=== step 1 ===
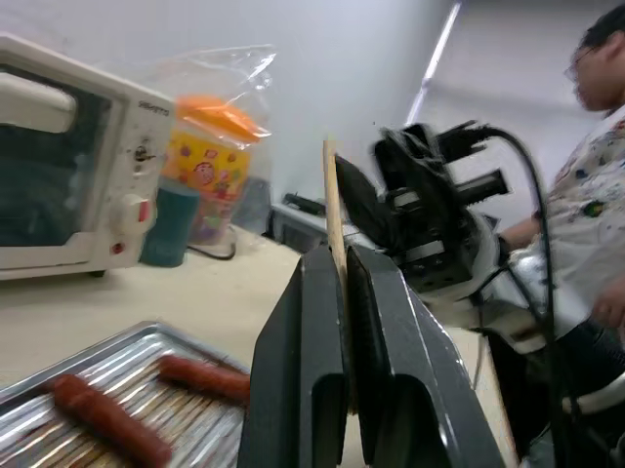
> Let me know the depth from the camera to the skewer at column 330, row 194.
0.131 metres
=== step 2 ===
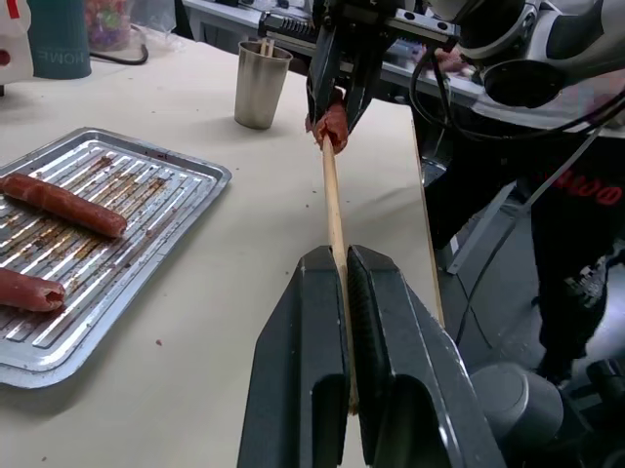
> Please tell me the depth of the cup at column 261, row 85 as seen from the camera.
0.433 metres
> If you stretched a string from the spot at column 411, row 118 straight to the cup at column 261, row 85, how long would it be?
0.345 metres
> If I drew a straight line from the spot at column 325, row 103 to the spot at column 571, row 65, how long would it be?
0.218 metres
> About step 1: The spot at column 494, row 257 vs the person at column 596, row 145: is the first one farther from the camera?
no
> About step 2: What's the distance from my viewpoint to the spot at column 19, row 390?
0.162 metres
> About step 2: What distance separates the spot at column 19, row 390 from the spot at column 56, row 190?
0.138 metres
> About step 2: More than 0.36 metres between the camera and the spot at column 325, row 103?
no
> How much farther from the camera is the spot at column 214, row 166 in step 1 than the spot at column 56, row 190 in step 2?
0.317 metres
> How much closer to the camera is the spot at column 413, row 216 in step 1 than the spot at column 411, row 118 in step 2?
0.459 metres
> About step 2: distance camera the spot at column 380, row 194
0.405 metres
